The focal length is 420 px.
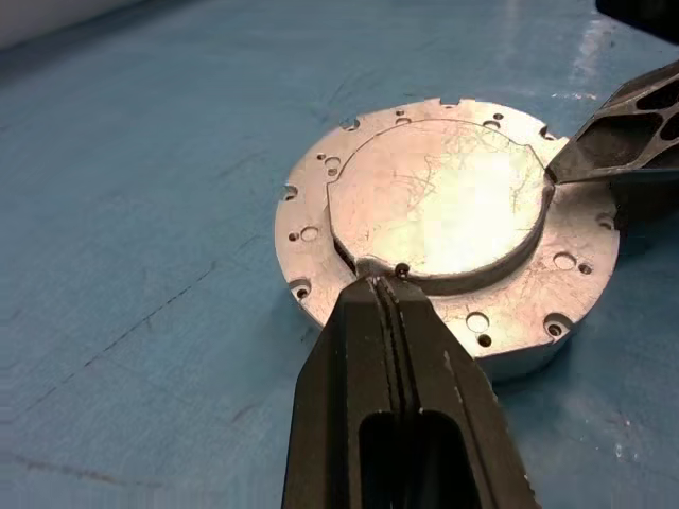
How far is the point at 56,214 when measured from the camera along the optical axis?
203 millimetres

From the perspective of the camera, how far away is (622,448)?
102mm

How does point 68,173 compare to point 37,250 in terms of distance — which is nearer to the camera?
point 37,250

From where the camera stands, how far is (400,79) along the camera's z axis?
27.1cm

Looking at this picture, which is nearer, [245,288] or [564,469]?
[564,469]

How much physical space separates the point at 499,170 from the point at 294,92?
18.6 cm

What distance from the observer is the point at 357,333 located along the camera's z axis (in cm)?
7.1

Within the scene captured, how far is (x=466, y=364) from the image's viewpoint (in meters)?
0.07

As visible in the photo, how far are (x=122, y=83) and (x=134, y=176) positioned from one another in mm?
153

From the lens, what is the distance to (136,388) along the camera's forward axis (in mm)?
129

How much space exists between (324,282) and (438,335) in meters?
0.05

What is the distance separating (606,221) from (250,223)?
130 mm

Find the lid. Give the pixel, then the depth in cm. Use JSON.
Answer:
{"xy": [441, 202], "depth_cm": 12.1}

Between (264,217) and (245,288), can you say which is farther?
(264,217)

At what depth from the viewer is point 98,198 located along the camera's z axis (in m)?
0.21

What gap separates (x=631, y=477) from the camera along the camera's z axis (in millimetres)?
97

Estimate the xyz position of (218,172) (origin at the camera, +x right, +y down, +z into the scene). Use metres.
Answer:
(-0.062, -0.044, 0.213)

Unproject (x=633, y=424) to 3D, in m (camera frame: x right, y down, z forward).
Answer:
(0.076, 0.043, 0.106)
